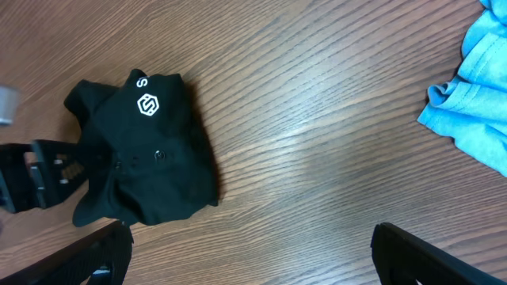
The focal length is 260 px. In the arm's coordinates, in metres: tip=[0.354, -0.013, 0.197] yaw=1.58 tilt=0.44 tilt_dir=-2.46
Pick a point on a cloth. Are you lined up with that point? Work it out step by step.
Cloth: at (152, 183)
Spot straight below the gripper: (303, 156)
Offset right in the image ~ -0.166 m
Offset up in the image ~ -0.032 m
Image right, in the arm's axes = (cos(yaw), sin(yaw)) = (cos(1.58), sin(1.58)) = (-0.009, 1.000)
Image up, in the arm's axes = (-sin(yaw), cos(yaw)) = (-1.000, -0.009)
Move = offset right * image right + offset up * image up = -0.166 * (-0.009, 1.000) + (-0.032) * (-1.000, -0.009) = (0.033, -0.166) m
Goal = tip + move = (0.354, -0.013) + (0.033, -0.166) = (0.387, -0.179) m
Distance to move = sqrt(0.033**2 + (-0.166)**2) = 0.169 m
Lined up (within 0.02 m)? 0.169 >= 0.02, so no
